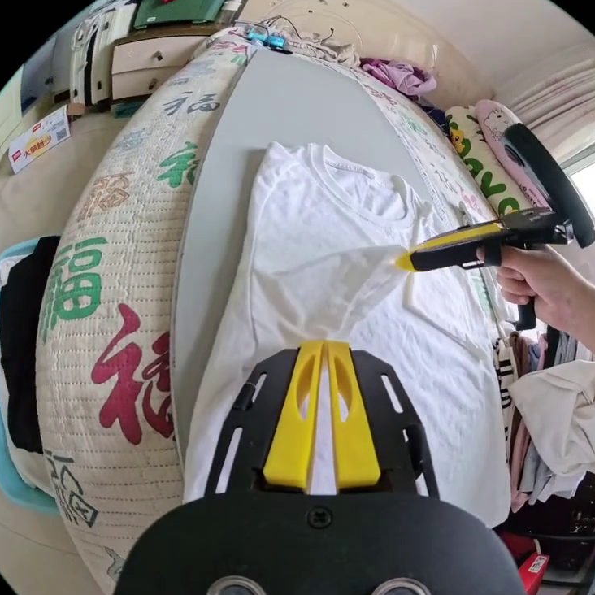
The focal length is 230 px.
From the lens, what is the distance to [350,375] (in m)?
0.09

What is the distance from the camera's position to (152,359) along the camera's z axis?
0.505 ft

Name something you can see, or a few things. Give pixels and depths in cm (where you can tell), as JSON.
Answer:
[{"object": "grey mat", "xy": [281, 111]}, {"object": "white short-sleeve shirt", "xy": [315, 216], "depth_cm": 25.4}]

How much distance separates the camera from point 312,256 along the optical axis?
0.752ft

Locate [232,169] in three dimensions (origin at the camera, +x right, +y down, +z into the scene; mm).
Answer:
(-76, -149, 242)

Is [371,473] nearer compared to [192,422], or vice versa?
[371,473]

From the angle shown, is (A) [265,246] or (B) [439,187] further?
(B) [439,187]

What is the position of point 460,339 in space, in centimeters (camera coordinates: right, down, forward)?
(23.1, 5.2, 26.7)

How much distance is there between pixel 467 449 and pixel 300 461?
0.30 metres

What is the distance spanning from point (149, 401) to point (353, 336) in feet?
0.60

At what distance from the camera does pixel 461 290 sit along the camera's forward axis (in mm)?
317

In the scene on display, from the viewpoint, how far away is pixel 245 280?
18.9 cm

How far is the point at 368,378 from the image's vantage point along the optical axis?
0.09 meters

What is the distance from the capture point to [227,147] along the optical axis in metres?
0.26

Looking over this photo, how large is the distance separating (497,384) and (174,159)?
579 millimetres

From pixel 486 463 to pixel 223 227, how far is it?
0.47m

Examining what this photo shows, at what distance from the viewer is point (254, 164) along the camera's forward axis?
25.8 cm
